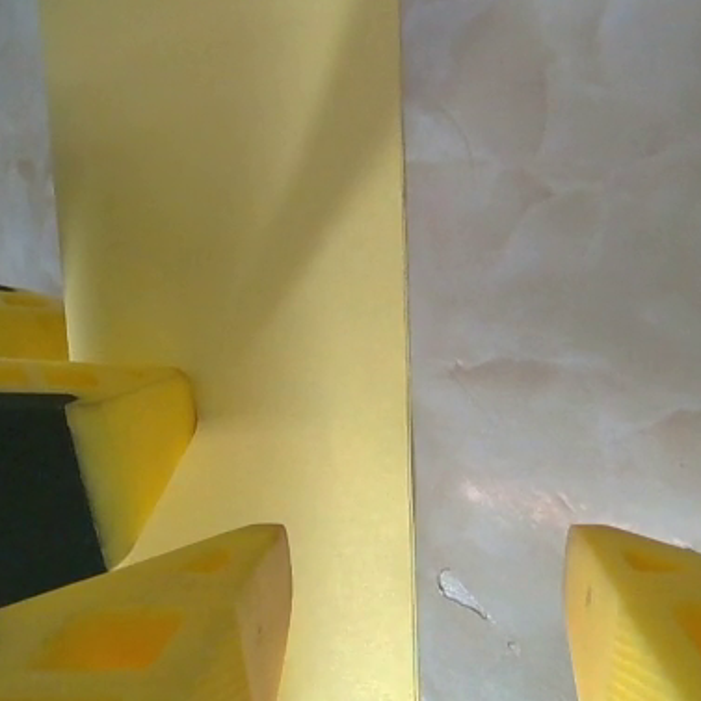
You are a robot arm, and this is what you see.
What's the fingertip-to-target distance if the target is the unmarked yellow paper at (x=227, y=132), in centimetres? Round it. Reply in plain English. The unmarked yellow paper at (x=227, y=132) is 11 cm away.
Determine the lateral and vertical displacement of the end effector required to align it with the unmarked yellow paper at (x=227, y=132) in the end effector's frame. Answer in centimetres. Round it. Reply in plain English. To center the unmarked yellow paper at (x=227, y=132) on the tool axis, the gripper moves 4 cm left and 3 cm up.
